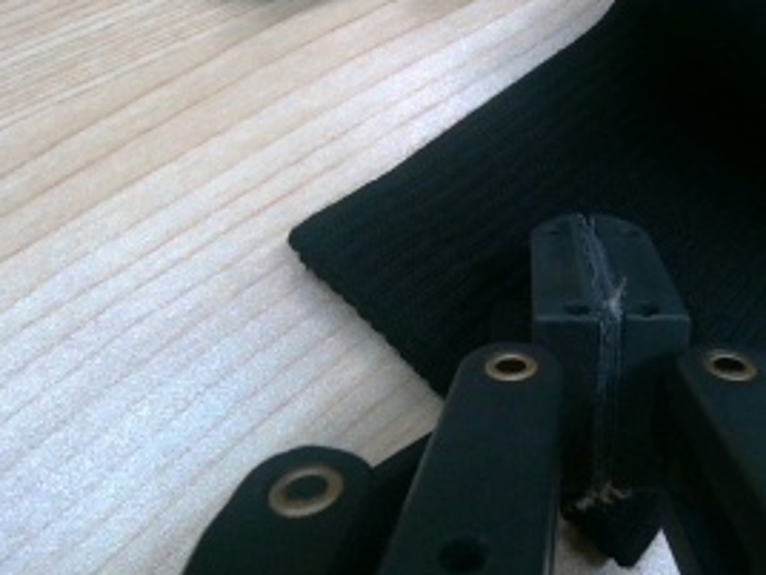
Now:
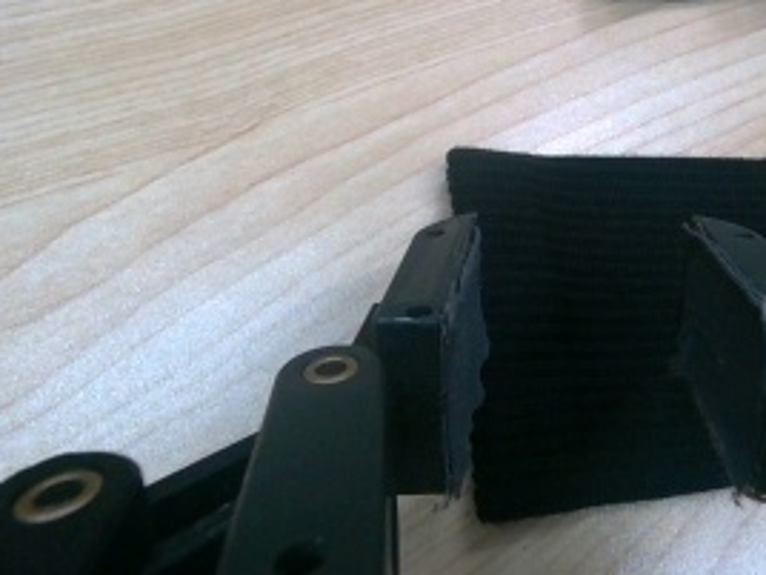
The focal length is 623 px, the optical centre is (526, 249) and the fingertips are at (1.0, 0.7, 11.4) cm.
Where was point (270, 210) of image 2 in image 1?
out of view
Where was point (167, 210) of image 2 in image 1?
out of view
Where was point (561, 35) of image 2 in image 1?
[189, 58]
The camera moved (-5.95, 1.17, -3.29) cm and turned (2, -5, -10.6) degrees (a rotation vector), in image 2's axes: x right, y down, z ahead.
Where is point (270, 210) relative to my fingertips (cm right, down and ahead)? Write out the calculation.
In image 1: out of view, so can't triangulate
Depth by eye ≈ 13.1 cm
Right of the camera = (x - centre x) · depth / focal length = (270 - 526) · 13.1 / 623 = -5.4 cm
Down from the camera = (y - centre y) · depth / focal length = (210 - 249) · 13.1 / 623 = -0.8 cm
From the fingertips = (right, down, depth) - fingertips = (-5.4, -0.8, 13.1) - (1.0, 0.7, 11.4) = (-6.4, -1.5, 1.7) cm
Would closing now pinch that exact spot? no
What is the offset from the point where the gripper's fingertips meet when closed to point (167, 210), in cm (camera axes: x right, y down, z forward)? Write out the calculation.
In image 1: out of view, so can't triangulate
Depth by eye ≈ 12.7 cm
Right of the camera = (x - centre x) · depth / focal length = (167 - 526) · 12.7 / 623 = -7.3 cm
Down from the camera = (y - centre y) · depth / focal length = (210 - 249) · 12.7 / 623 = -0.8 cm
From the fingertips = (right, down, depth) - fingertips = (-7.3, -0.8, 12.7) - (1.0, 0.7, 11.4) = (-8.3, -1.5, 1.3) cm
Would closing now pinch that exact spot? no
